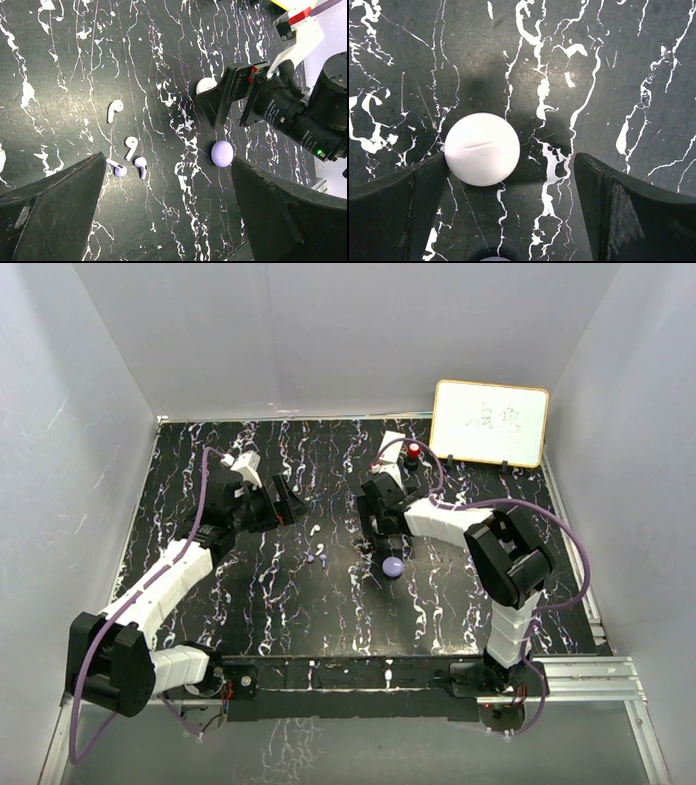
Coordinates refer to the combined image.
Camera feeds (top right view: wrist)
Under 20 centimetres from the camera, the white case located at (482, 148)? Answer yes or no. yes
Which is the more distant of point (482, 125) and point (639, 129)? Of point (482, 125) and point (639, 129), the more remote from the camera is point (639, 129).
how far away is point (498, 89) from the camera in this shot From the viewpoint of this photo, point (498, 89) is 14.7 centimetres away.
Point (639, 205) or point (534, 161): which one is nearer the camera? Between point (639, 205) and point (534, 161), the one closer to the camera is point (639, 205).
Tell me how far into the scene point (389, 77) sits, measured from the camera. Looking through the camera, point (389, 77) is about 13.6 centimetres away.
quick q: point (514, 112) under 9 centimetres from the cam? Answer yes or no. no
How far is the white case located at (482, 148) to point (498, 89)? Straight-line distance, the white case located at (482, 148) to point (498, 89): 4.2 centimetres.
